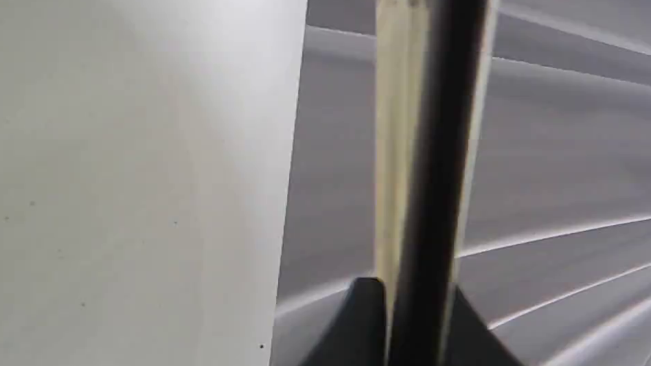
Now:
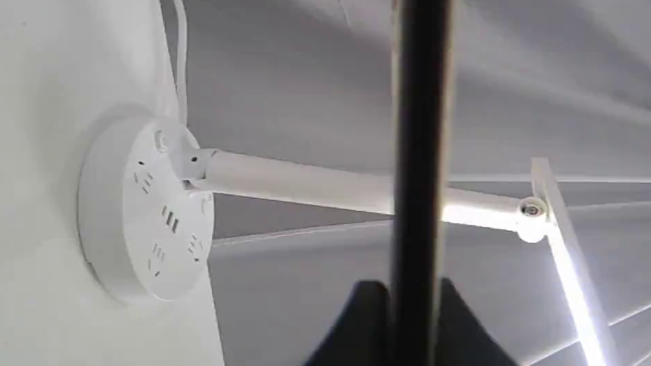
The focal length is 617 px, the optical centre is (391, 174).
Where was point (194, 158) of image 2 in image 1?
out of view
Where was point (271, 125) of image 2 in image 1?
out of view
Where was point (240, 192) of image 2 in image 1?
out of view
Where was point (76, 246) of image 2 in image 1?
out of view
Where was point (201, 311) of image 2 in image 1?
[292, 18]
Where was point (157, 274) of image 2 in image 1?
out of view
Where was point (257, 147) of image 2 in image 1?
out of view
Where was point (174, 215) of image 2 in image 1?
out of view
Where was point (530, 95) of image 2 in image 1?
out of view
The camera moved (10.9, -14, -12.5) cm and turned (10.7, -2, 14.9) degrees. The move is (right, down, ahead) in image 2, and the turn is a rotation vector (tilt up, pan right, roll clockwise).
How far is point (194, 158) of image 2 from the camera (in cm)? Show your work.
Match in image 1: out of view, so can't triangulate
Depth ~ 50.2 cm
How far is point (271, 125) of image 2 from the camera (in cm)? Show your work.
Match in image 1: out of view, so can't triangulate
Depth ~ 134.0 cm
